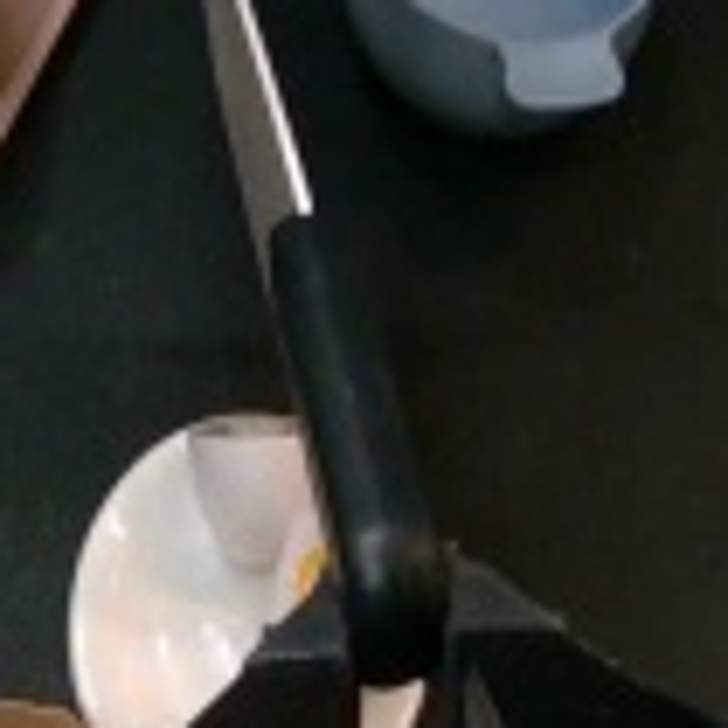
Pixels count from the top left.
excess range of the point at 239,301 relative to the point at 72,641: 0.062 m.
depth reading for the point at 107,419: 0.334 m.
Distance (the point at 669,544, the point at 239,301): 0.148 m.
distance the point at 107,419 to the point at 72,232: 0.057 m.
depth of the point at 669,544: 0.330 m.
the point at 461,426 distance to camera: 0.343 m.
